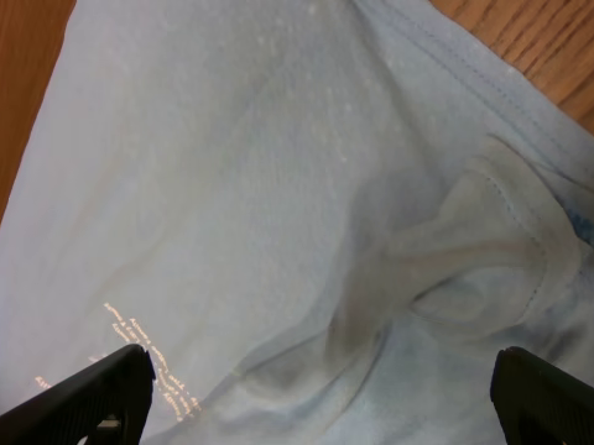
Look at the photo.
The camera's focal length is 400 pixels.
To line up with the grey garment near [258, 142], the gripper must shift left.
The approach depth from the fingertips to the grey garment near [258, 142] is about 12.5 cm.
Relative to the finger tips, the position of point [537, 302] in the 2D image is higher.
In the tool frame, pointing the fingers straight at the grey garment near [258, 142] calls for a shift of 3.2 cm to the left and 2.4 cm up.
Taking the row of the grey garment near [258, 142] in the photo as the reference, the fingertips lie below it.
